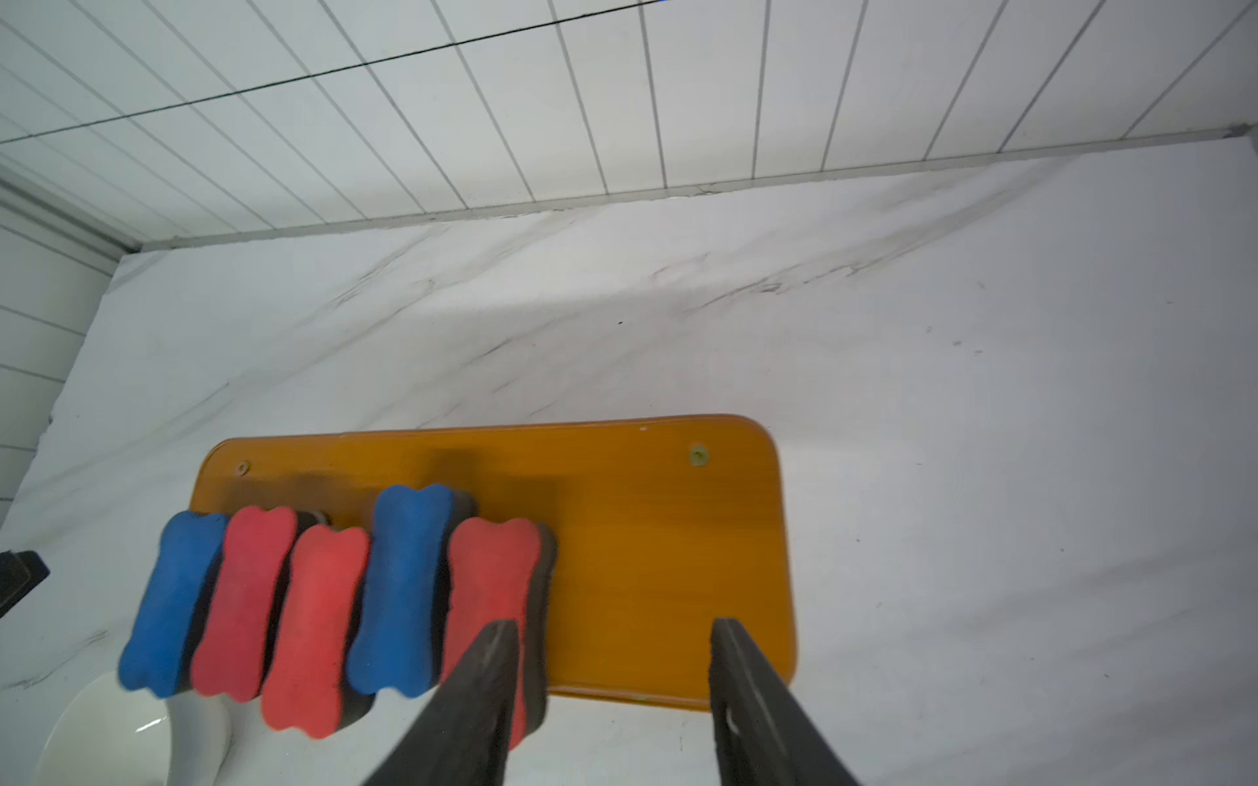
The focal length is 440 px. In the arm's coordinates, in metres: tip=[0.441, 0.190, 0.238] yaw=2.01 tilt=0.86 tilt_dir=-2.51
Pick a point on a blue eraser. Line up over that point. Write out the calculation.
Blue eraser: at (154, 659)
Spot straight below the gripper: (659, 617)
Error right in the picture ≈ -0.218 m
Error up in the picture ≈ -0.021 m
Picture right, in the arm's axes = (cos(yaw), sin(yaw)) = (cos(2.01), sin(2.01)) = (-0.425, 0.905)
Picture up, in the arm's axes = (-sin(yaw), cos(yaw)) = (-0.905, -0.425)
Move = error right × picture right + error up × picture up = -0.218 × (-0.425, 0.905) + (-0.021) × (-0.905, -0.425) = (0.112, -0.188) m
New position = tip + move = (0.441, 0.190) + (0.112, -0.188) = (0.553, 0.002) m
Length of the move = √(0.112² + (-0.188)²) = 0.219 m
Already lined up (within 0.02 m)? 0.219 ≥ 0.02, so no
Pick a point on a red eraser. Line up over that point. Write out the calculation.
Red eraser: at (308, 692)
Spot straight below the gripper: (659, 617)
Error right in the picture ≈ -0.136 m
Error up in the picture ≈ -0.028 m
Picture right, in the arm's axes = (cos(yaw), sin(yaw)) = (cos(2.01), sin(2.01)) = (-0.425, 0.905)
Picture up, in the arm's axes = (-sin(yaw), cos(yaw)) = (-0.905, -0.425)
Move = error right × picture right + error up × picture up = -0.136 × (-0.425, 0.905) + (-0.028) × (-0.905, -0.425) = (0.083, -0.111) m
New position = tip + move = (0.441, 0.190) + (0.083, -0.111) = (0.524, 0.079) m
Length of the move = √(0.083² + (-0.111)²) = 0.139 m
Already lined up (within 0.02 m)? 0.139 ≥ 0.02, so no
